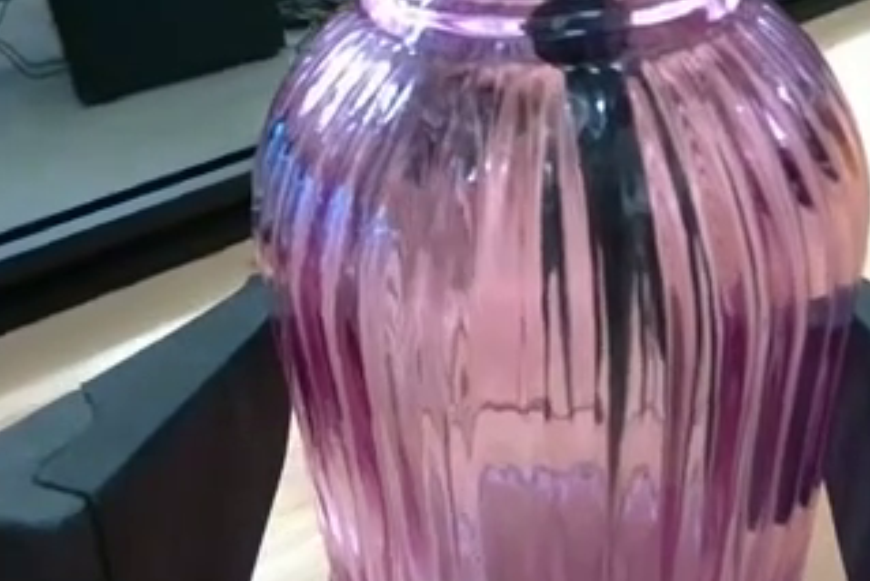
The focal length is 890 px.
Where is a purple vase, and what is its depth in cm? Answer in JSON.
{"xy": [565, 197], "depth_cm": 7.1}
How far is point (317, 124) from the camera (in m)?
0.080
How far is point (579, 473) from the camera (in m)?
0.079
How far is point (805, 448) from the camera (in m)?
0.087
